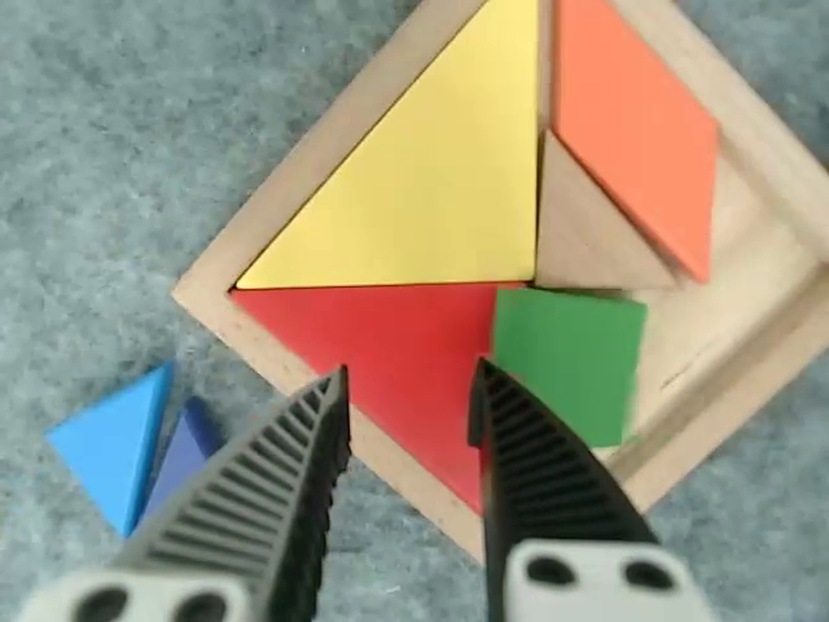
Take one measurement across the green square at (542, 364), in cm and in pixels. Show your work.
Physical span ~ 3.4 cm
Edge pixels: (491, 357), (636, 377)
Span in pixels = sqrt((636 - 491)**2 + (377 - 357)**2) = 146 px
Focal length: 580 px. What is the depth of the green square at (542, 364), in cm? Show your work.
Depth = focal length * physical span / span in pixels = 580 * 3.4 / 146 = 13.5 cm
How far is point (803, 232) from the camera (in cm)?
13.6
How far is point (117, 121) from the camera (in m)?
0.137
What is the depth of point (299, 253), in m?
0.133
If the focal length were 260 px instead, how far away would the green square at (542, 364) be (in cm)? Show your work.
Depth = focal length * physical span / span in pixels = 260 * 3.4 / 146 = 6.1 cm
